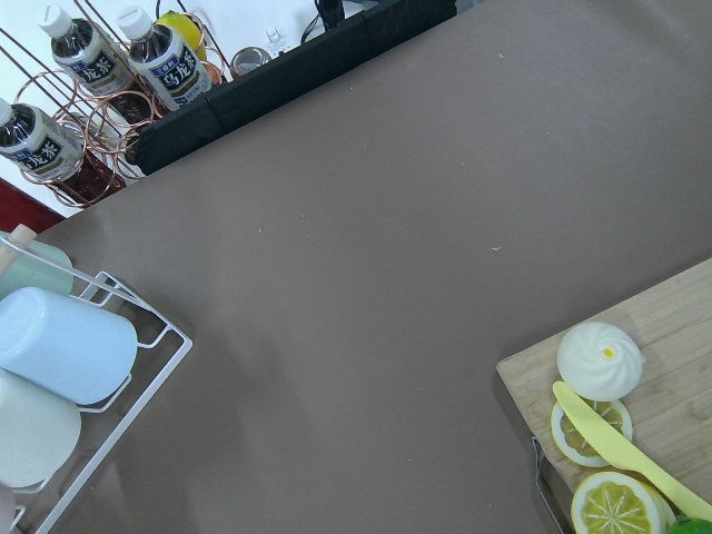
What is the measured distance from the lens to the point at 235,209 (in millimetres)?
542

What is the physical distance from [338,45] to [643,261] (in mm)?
367

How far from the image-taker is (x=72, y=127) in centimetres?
62.9

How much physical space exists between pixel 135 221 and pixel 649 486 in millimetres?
530

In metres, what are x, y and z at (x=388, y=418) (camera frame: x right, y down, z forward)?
(0.027, 0.126, 0.439)

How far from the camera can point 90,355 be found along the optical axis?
38.2 centimetres

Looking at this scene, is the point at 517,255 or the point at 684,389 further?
the point at 517,255

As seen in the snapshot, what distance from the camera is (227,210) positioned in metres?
0.544

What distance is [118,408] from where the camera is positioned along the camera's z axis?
1.603 feet

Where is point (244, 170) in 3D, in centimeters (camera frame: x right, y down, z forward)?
(-12.1, -10.7, 55.7)

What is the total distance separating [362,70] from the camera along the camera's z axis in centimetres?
57.3

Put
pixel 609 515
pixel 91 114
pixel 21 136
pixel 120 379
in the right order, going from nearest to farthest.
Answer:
pixel 609 515 → pixel 120 379 → pixel 21 136 → pixel 91 114

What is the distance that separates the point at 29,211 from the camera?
23.45 inches

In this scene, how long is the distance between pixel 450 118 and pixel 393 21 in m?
0.126

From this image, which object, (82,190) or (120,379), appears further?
(82,190)

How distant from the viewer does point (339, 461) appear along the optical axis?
0.435m

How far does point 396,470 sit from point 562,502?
12.8cm

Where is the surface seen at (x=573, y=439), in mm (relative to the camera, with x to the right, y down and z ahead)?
(163, 127, 388)

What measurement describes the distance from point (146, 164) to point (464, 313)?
383mm

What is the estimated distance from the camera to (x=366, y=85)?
565mm

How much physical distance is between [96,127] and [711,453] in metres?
0.741

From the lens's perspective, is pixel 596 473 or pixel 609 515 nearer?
pixel 609 515

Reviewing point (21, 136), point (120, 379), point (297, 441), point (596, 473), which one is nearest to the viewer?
point (596, 473)
